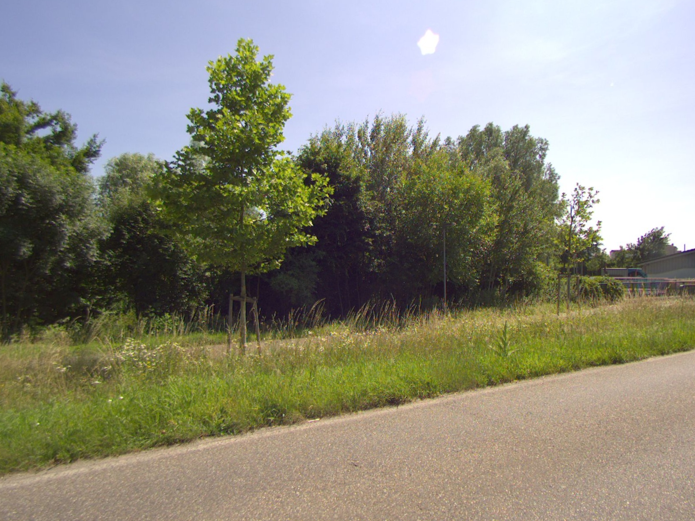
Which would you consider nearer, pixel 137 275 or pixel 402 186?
pixel 137 275

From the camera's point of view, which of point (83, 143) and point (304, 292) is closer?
point (304, 292)

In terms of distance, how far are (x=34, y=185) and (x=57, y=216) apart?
1.29m

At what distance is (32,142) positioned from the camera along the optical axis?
62.7 feet

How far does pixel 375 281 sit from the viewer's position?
838 inches

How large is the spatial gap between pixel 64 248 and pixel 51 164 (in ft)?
12.8

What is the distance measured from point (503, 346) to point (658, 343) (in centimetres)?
369

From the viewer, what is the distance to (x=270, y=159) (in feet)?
35.2

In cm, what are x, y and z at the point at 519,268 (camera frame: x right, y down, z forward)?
(1060, 50, 2681)

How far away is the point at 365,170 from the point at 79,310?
621 inches

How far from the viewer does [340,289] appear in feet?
85.8

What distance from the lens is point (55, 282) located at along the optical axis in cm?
1690

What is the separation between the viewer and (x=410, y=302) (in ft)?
68.5

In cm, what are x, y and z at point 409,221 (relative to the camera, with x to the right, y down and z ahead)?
(308, -185, 2137)

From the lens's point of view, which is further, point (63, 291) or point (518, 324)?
point (63, 291)

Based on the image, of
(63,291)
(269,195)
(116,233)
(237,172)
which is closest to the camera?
(237,172)

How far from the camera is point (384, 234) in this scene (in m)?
24.8

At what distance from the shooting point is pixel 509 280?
27300 millimetres

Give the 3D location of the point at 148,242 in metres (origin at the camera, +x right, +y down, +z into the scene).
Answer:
(-8.52, -0.73, 18.40)

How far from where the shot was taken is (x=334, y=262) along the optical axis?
70.0 feet

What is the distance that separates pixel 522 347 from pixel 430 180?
14.1 meters

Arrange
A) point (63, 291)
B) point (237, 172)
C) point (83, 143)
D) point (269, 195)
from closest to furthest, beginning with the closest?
point (237, 172), point (269, 195), point (63, 291), point (83, 143)

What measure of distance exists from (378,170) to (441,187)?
11.7 ft
